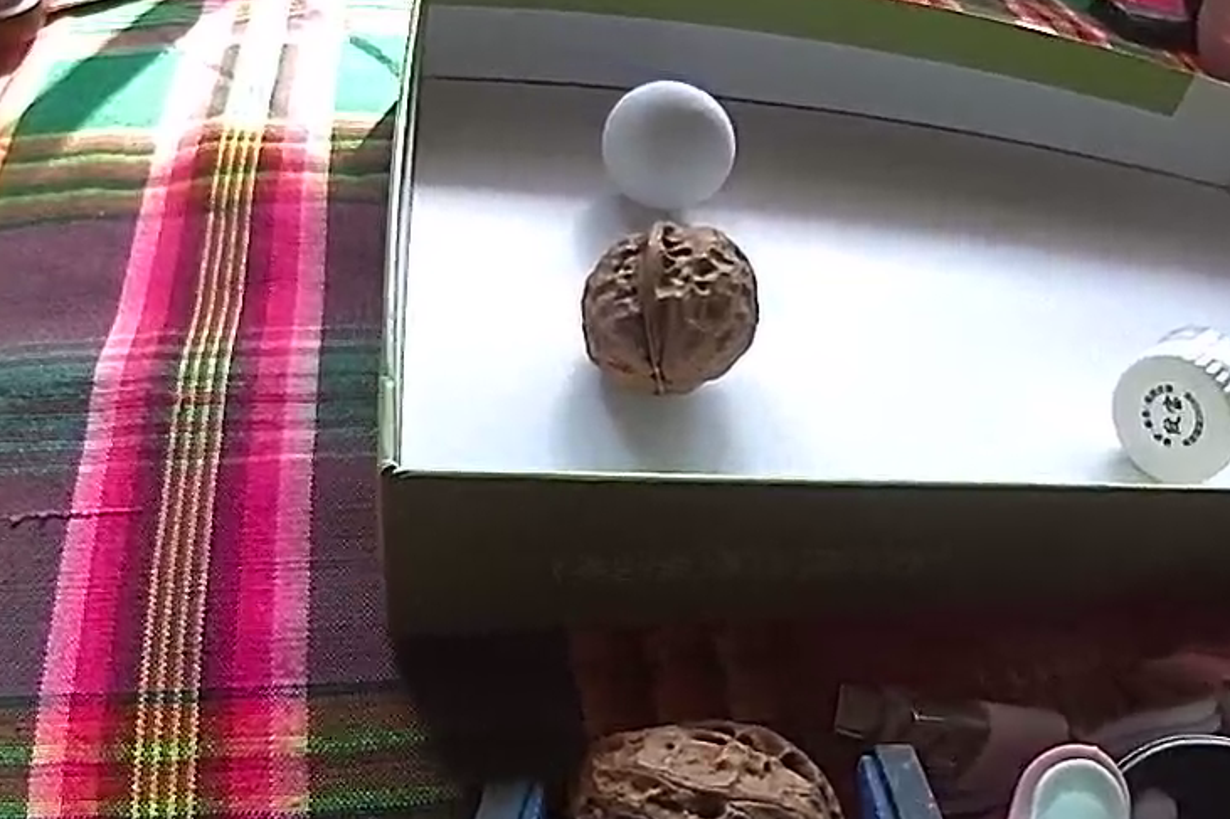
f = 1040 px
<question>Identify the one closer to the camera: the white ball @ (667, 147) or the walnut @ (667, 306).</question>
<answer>The walnut</answer>
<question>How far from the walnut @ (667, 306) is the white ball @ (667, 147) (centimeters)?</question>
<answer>5.3 cm</answer>
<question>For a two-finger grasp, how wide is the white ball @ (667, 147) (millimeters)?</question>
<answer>26 mm</answer>
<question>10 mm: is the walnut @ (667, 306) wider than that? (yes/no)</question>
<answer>Yes</answer>
